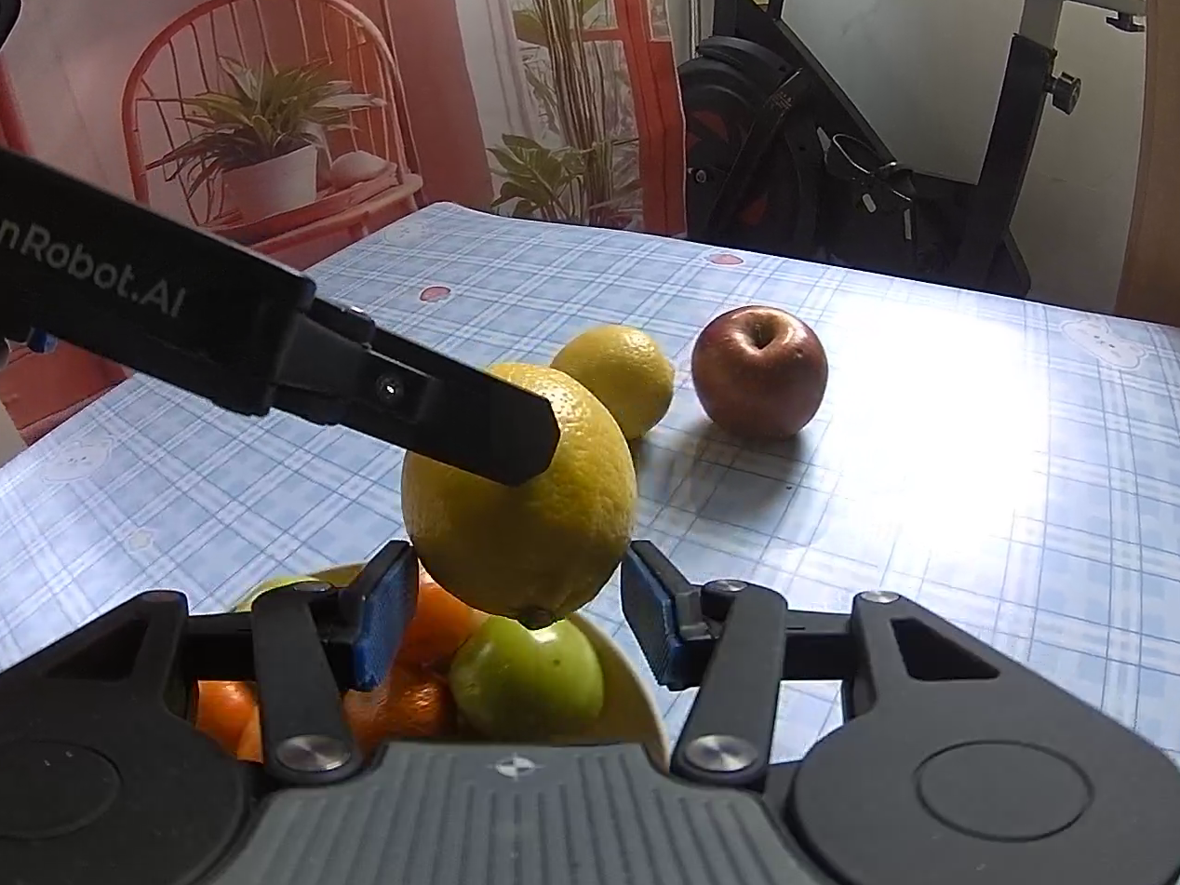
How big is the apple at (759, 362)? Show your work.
True span ≈ 6.3 cm
Opposite edges: (759, 305), (759, 440)
Span in pixels = 440 - 305 = 135 px
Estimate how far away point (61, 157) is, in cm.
76.0
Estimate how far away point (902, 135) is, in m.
1.14
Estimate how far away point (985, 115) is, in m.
0.98
